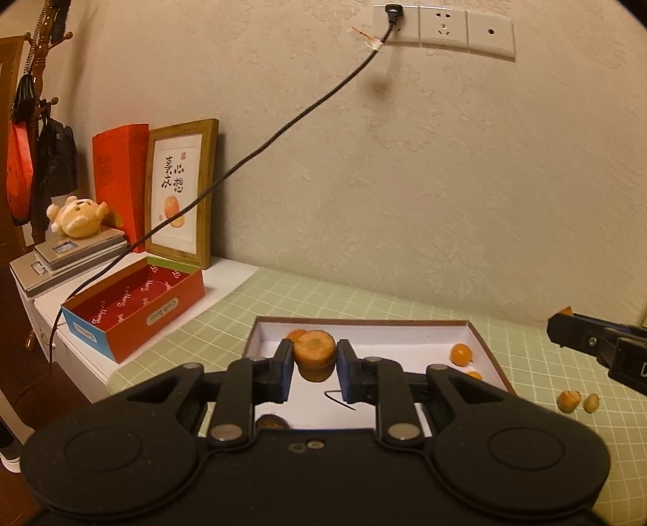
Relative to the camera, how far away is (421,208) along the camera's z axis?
52.3cm

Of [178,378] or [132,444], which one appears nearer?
[132,444]

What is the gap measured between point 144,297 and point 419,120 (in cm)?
62.9

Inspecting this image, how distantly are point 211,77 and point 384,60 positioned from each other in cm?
40.8

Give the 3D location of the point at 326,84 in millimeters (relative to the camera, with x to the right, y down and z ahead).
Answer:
(16, -361, 497)

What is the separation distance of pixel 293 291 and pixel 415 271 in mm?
242

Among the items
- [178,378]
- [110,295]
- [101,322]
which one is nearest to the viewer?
[178,378]

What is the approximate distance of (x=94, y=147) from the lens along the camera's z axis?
0.693m

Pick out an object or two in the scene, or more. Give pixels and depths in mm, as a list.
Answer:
- shallow box [434,340]: 443 mm

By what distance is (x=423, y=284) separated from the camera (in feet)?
1.888

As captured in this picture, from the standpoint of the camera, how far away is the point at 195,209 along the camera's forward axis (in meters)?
0.651

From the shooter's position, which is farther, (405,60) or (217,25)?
(217,25)

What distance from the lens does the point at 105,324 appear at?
0.453 meters

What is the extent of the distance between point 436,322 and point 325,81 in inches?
18.79

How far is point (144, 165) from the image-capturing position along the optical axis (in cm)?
69.8

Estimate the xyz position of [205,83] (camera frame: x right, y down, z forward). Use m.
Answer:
(-0.274, -0.461, 0.589)

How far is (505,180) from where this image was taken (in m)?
0.439

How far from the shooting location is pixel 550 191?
40.5 cm
